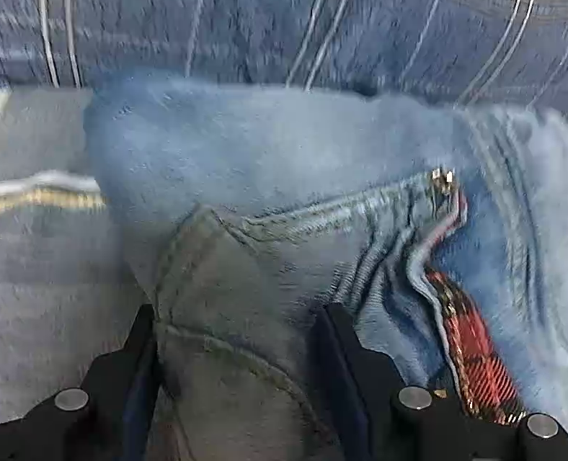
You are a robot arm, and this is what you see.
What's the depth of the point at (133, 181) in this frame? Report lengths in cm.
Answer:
12.5
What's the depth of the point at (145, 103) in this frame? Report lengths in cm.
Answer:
13.3
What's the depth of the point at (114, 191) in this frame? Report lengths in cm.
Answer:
12.5
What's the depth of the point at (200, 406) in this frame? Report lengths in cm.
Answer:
9.8
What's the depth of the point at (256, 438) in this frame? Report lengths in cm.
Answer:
9.6
